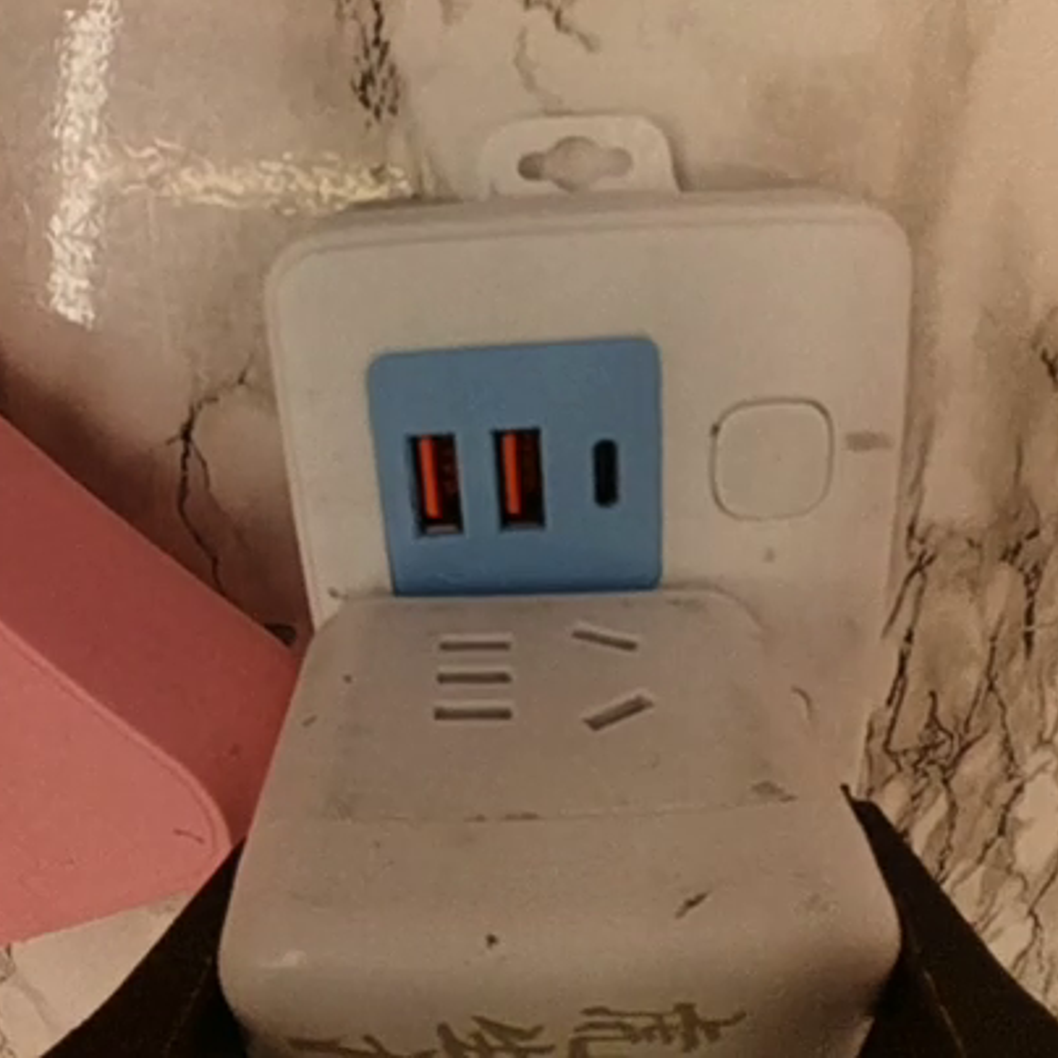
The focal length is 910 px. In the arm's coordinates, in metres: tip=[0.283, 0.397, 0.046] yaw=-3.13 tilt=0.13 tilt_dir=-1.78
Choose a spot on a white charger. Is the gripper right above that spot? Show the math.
White charger: pixel (556, 828)
Spot straight below the gripper: (524, 669)
Error right in the picture: about 0.000 m
Error up in the picture: about 0.027 m, after correcting for the viewing angle (in raw pixels, the point is below the landing spot)
Picture right, in the arm's axes = (cos(yaw), sin(yaw)) = (cos(-3.13), sin(-3.13)) = (-1.000, -0.012)
Picture up, in the arm's axes = (-sin(yaw), cos(yaw)) = (0.012, -1.000)
Move = error right * picture right + error up * picture up = 0.000 * (-1.000, -0.012) + 0.027 * (0.012, -1.000) = (0.000, -0.027) m
Target = tip + move = (0.283, 0.397) + (0.000, -0.027) = (0.283, 0.370) m
Distance to move = sqrt(0.000^2 + (-0.027)^2) = 0.027 m
Lined up (within 0.02 m)? 0.027 >= 0.02, so no
